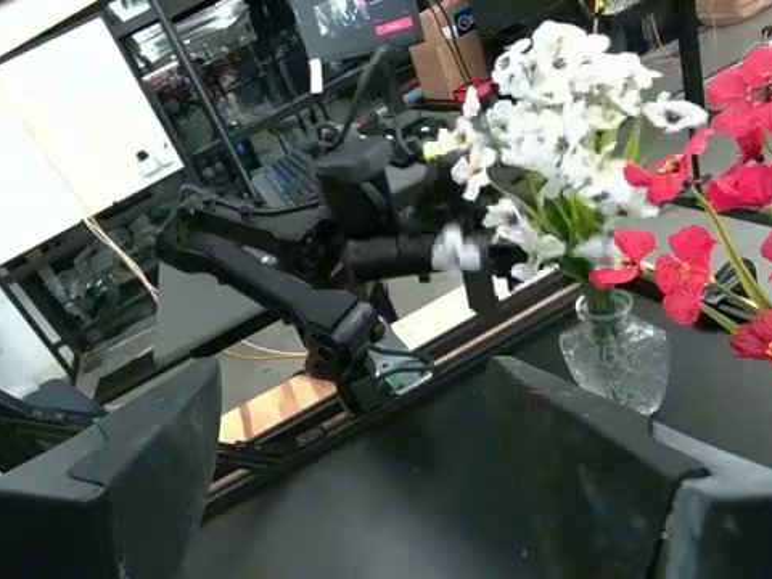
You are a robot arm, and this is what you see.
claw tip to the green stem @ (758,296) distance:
7.1 inches
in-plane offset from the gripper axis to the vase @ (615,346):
right 9.8 inches; down 5.9 inches
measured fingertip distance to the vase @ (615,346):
16.8 inches
